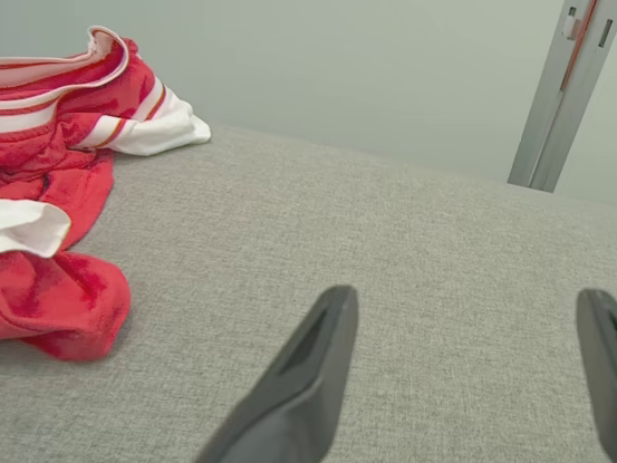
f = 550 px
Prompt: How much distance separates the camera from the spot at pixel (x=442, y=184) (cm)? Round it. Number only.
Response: 45

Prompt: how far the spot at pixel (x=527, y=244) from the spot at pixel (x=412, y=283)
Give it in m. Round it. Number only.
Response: 0.11

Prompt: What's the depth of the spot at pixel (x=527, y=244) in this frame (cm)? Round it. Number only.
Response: 36

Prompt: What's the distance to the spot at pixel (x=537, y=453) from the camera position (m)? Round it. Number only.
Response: 0.21

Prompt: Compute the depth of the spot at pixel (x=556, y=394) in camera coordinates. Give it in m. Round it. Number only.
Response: 0.24

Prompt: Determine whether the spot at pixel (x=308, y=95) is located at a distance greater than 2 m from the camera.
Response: no

